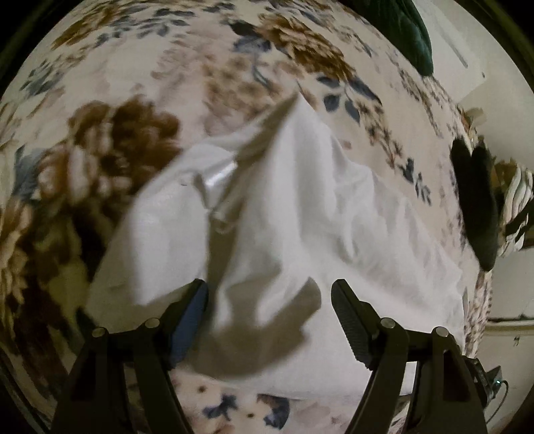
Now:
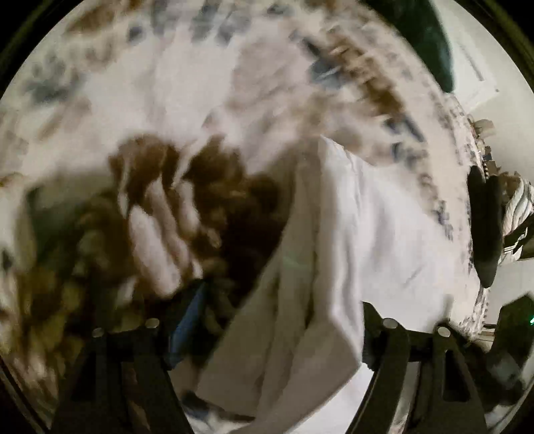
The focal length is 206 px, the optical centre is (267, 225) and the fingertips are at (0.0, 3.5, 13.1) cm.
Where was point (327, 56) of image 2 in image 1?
[260, 32]
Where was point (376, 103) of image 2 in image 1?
[315, 66]
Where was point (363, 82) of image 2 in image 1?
[301, 50]
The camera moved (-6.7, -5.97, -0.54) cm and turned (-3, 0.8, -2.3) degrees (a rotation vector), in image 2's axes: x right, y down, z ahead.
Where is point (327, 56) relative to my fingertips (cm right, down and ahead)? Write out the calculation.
Same point in image 1: (260, 32)
Lens distortion: too large to triangulate
Estimated depth ≈ 16.2 cm
Right of the camera ≈ 6.6 cm
Down from the camera ≈ -18.5 cm
From the fingertips = (right, down, depth) − fingertips = (6.6, -18.5, 16.2) − (0.0, 3.5, 13.1) = (6.6, -22.0, 3.1) cm
If I closed now, would that point be between the fingertips? no
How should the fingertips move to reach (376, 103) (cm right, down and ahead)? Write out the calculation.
Same point in image 1: (315, 66)
Lens distortion: too large to triangulate
Estimated depth ≈ 18.3 cm
Right of the camera ≈ 12.6 cm
Down from the camera ≈ -14.1 cm
From the fingertips = (right, down, depth) − fingertips = (12.6, -14.1, 18.3) − (0.0, 3.5, 13.1) = (12.6, -17.6, 5.2) cm
If I closed now, would that point be between the fingertips? no
